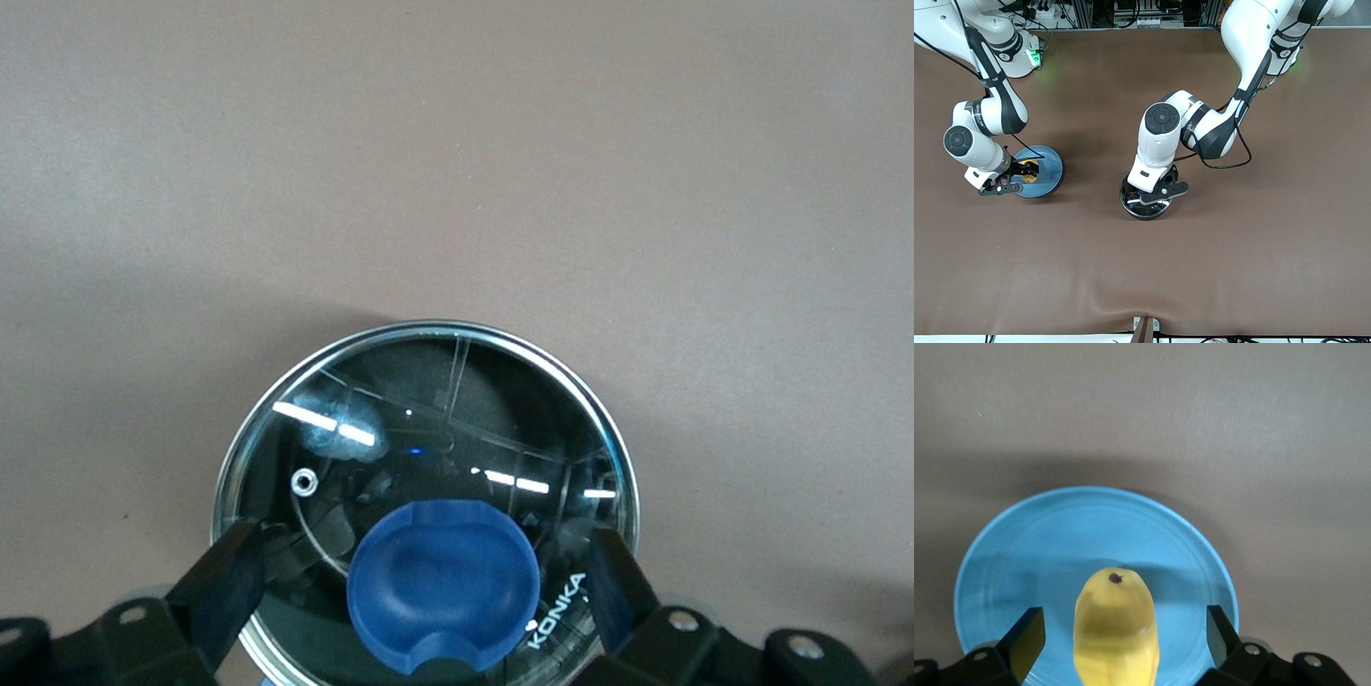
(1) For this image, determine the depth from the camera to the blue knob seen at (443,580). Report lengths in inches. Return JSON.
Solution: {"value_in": 7.1}
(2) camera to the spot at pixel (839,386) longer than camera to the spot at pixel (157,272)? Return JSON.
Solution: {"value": true}
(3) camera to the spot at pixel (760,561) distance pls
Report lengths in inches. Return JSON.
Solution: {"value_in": 13.1}
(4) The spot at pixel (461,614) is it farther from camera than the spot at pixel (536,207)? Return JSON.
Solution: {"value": false}
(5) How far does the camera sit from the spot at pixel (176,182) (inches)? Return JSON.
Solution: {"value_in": 11.3}
